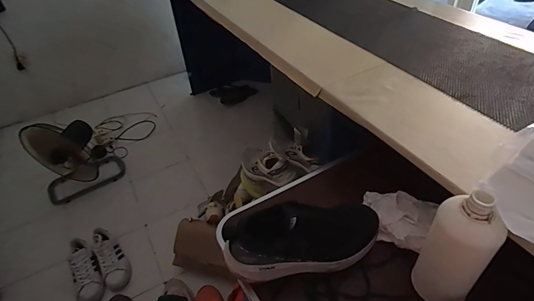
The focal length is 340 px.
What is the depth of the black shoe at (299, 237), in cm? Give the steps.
Edge pixels: (221, 250), (379, 226)
Physical size across the view ≈ 27.3 cm
Size in the image = √((379 − 221)² + (250 − 226)²) = 160 px
Depth = focal length × physical size ÷ size in the image = 340 × 27.3 ÷ 160 = 58.0 cm
